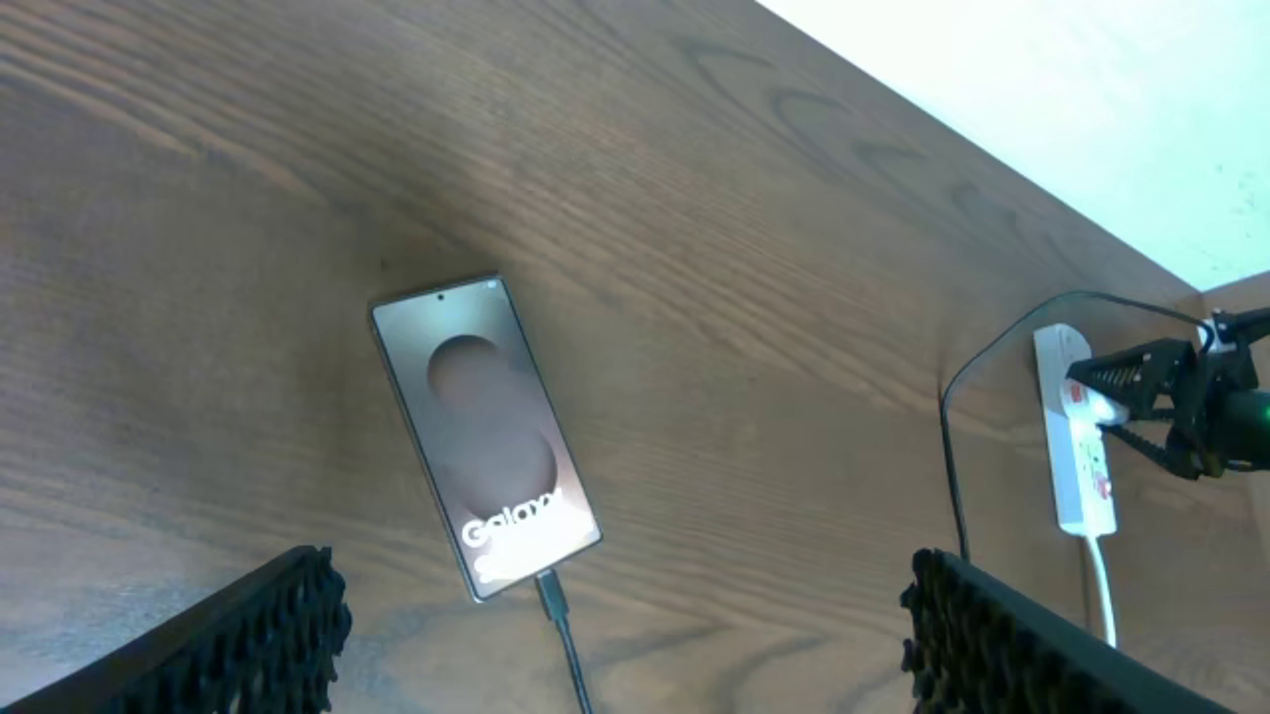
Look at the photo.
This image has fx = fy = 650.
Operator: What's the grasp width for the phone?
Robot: 7.4 cm
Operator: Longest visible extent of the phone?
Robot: 16.0 cm
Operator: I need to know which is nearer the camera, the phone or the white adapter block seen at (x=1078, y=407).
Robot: The phone
